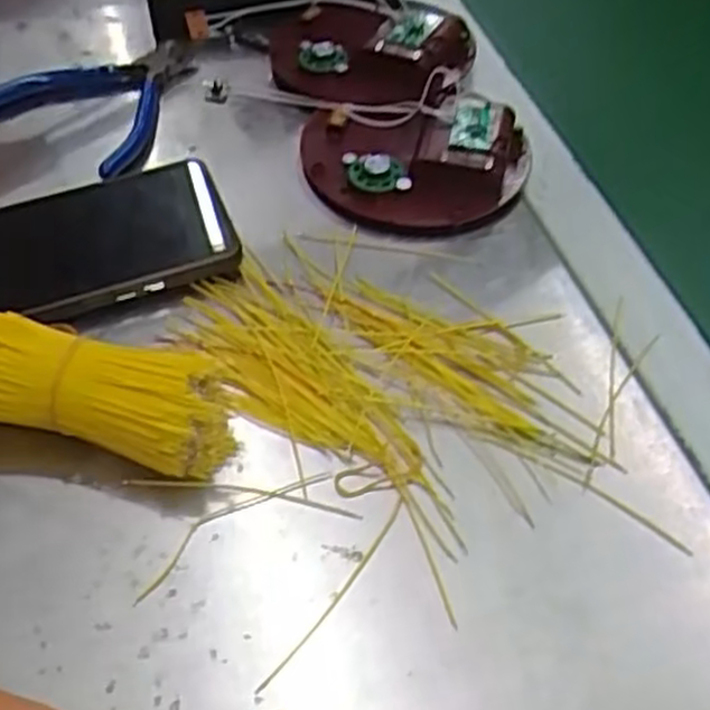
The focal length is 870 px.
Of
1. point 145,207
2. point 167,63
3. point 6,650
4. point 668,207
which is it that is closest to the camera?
point 6,650

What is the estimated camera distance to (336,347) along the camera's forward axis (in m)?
0.389

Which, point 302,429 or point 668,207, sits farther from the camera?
point 668,207

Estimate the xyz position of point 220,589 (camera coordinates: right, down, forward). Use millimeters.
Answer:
(-51, 88, 321)

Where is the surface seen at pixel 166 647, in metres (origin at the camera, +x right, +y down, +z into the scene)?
(-0.068, 0.106, 0.306)

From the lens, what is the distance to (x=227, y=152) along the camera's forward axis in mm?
508

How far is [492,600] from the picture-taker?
0.321 meters

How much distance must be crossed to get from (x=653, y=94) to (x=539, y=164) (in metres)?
1.151

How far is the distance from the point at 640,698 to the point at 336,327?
0.195m

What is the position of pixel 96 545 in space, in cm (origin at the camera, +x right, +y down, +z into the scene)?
(-10.0, 7.4, 32.8)

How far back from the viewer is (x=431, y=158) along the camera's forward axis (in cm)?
45.0

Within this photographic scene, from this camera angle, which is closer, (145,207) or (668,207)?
(145,207)

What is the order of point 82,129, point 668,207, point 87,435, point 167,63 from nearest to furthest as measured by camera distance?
point 87,435
point 167,63
point 82,129
point 668,207

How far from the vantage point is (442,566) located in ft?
1.085

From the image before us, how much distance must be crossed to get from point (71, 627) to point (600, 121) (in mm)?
1520

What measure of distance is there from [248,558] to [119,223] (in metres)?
0.196

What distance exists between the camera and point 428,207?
447mm

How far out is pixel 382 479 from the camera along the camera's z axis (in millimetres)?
352

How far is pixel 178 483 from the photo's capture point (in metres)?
0.349

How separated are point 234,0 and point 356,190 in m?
0.192

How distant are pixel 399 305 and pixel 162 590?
0.562 ft

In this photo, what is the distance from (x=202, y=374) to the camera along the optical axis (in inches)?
13.70

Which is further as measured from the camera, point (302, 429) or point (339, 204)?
point (339, 204)
